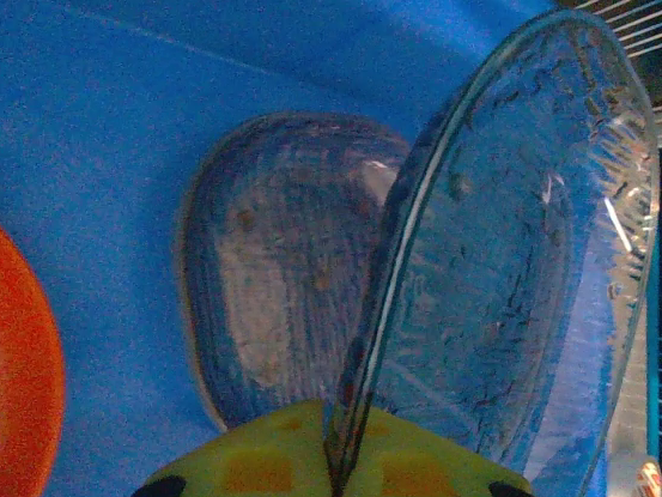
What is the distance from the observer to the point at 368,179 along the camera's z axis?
0.219 m

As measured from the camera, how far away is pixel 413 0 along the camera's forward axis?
0.157 m

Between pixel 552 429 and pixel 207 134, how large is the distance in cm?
18.1

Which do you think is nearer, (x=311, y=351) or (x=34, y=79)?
(x=34, y=79)

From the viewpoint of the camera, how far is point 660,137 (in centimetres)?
55.1

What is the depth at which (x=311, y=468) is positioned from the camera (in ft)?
0.213

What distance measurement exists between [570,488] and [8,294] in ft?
0.691

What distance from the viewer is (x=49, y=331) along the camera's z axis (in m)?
0.132

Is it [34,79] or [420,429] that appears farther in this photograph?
[34,79]

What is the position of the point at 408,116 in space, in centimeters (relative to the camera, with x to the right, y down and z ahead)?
(4.1, -6.9, 24.5)

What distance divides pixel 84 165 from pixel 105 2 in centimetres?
5.4

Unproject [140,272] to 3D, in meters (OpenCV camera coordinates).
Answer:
(-0.069, 0.009, 0.167)

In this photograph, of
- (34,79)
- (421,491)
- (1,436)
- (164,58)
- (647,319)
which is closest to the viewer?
(421,491)

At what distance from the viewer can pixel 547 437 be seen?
0.602ft

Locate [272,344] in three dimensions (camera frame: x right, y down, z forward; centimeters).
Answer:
(-2.4, 4.0, 19.2)

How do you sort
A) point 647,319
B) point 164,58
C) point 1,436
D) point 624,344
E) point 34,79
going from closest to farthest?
point 1,436 < point 34,79 < point 164,58 < point 624,344 < point 647,319

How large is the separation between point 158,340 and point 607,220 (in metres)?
0.179

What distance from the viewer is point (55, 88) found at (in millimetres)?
152

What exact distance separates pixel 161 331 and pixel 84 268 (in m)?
0.035

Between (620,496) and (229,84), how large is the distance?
18.51 inches

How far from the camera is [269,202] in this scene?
0.613 ft

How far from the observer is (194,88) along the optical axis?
0.181m

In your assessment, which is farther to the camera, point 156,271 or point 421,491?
point 156,271
